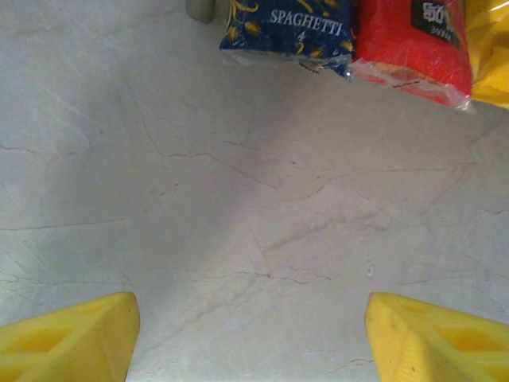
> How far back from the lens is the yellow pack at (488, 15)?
About 221 millimeters.
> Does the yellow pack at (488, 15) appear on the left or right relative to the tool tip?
Right.
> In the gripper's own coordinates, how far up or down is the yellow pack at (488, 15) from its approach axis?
88 millimeters up.
